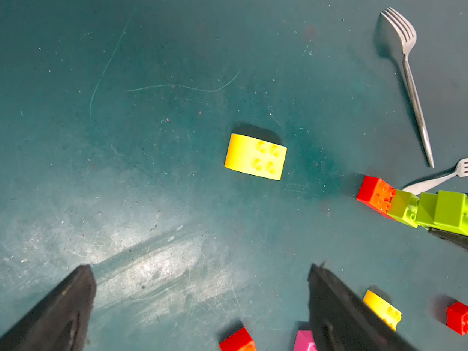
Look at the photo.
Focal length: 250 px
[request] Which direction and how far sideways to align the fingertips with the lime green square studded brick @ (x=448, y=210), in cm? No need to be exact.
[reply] 23 right
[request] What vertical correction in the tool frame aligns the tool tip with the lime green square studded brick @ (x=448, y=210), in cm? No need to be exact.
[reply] 8 down
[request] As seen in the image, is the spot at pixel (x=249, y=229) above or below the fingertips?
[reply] above
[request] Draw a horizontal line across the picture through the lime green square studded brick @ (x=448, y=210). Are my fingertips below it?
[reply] yes
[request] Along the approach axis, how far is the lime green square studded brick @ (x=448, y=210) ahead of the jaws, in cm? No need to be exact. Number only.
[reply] 12
